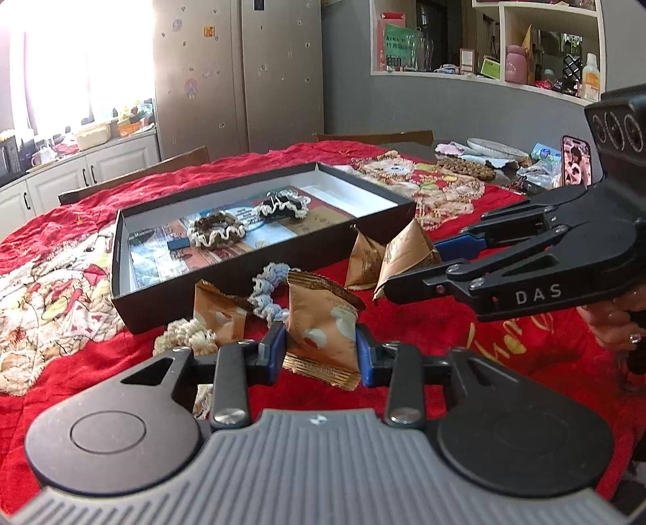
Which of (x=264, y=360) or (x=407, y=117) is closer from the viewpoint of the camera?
(x=264, y=360)

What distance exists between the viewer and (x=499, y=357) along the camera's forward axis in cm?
18.3

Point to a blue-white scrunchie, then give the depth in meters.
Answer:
(268, 292), 0.239 meters

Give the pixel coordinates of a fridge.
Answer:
(238, 72)

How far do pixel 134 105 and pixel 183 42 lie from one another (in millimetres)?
687

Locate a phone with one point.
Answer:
[576,161]

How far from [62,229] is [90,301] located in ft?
0.92

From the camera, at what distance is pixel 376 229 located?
0.31 metres

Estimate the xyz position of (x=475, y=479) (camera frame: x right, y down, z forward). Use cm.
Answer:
(2.8, 4.0, 3.7)

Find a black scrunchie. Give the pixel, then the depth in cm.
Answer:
(282, 206), 35.7 cm

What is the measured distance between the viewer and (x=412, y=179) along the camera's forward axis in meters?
0.53

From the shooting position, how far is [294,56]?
1350mm

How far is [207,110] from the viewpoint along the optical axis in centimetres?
126.7

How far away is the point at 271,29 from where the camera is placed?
47.68 inches

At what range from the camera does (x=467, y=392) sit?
6.5cm

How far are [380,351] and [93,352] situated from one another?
22.6cm

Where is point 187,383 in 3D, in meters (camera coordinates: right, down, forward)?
(-0.040, 0.038, 0.079)

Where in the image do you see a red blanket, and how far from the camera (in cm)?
(464, 330), 21.0 cm

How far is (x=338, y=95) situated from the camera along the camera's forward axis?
152.9 cm

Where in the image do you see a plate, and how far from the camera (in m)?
(494, 149), 0.766 m

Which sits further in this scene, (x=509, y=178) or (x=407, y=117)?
(x=407, y=117)

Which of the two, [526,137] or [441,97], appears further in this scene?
[441,97]

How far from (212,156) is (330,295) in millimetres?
1445
